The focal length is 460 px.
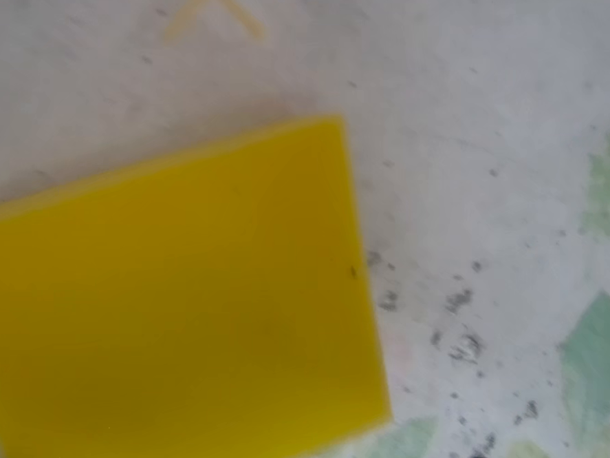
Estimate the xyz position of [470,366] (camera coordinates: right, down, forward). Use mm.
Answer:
(51, 41, 159)

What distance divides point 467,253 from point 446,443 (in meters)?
0.059

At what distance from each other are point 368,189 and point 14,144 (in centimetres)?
9.1

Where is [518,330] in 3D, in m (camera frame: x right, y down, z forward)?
(0.067, 0.030, 0.163)

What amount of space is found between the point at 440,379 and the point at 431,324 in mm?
18

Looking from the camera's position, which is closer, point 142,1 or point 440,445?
point 142,1

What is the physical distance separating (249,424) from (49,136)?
0.254ft

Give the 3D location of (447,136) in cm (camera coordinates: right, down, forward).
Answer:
(3.9, -2.5, 14.0)

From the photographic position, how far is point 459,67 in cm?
13.7

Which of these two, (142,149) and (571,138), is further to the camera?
(571,138)

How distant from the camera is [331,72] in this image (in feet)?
0.402

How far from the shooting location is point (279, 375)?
0.108 meters

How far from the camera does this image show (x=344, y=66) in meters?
0.124

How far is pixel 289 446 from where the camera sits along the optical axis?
0.113 metres

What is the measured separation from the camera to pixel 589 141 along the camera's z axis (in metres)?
0.160

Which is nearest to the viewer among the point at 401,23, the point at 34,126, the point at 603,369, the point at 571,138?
the point at 34,126

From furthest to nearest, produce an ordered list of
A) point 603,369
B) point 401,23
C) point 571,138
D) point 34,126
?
point 603,369 → point 571,138 → point 401,23 → point 34,126

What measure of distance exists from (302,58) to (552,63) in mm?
79

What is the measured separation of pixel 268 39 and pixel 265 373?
75mm

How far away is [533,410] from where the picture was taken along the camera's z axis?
0.172m

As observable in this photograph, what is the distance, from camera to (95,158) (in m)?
0.104

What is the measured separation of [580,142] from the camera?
0.520 ft

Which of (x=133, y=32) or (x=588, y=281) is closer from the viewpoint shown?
(x=133, y=32)
